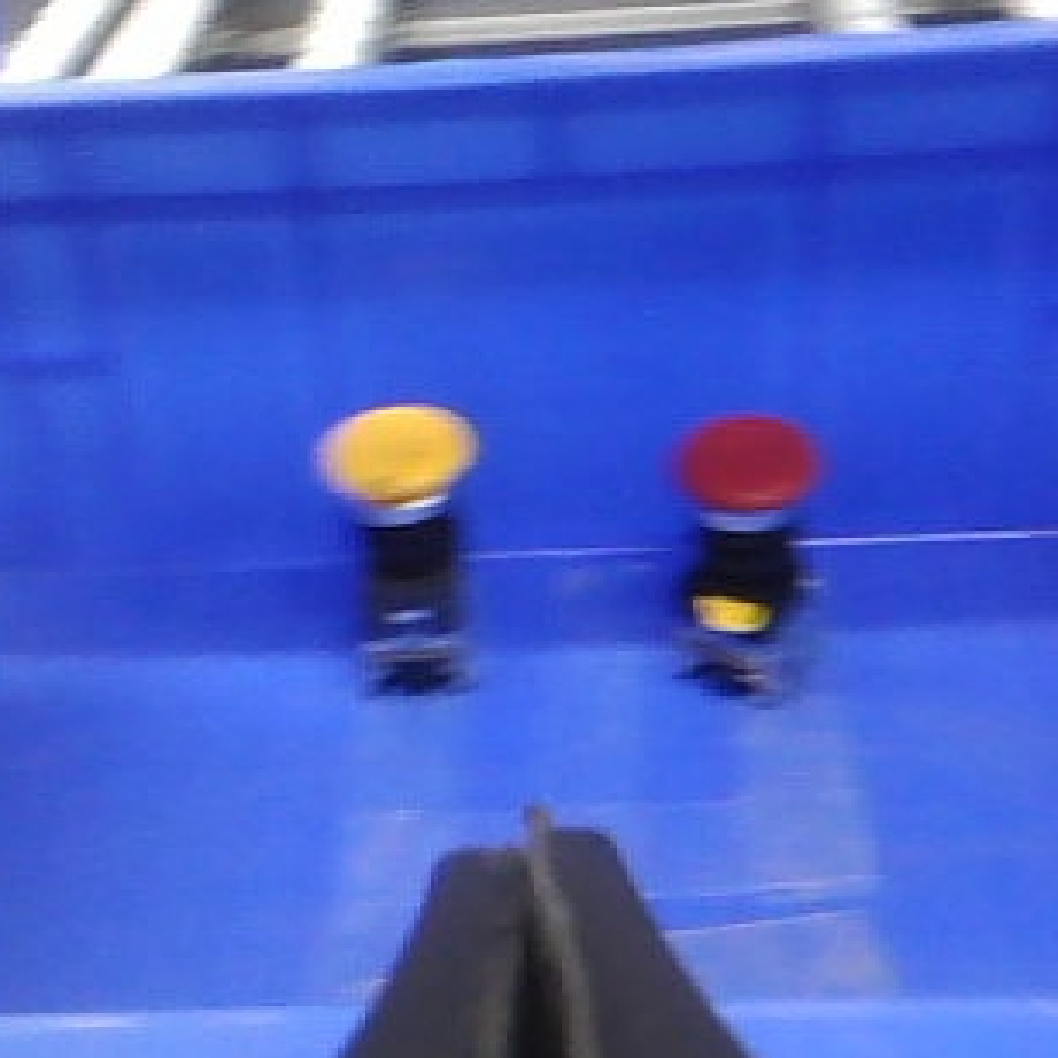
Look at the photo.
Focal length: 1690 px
open gripper how much for the red button @ [749, 460]? [mm] Roughly is fine. Leave out the unit.
Answer: 35
Tell me the distance between the camera and the red button @ [749, 460]. [mm] Roughly is fine. Leave out the unit.
Answer: 442
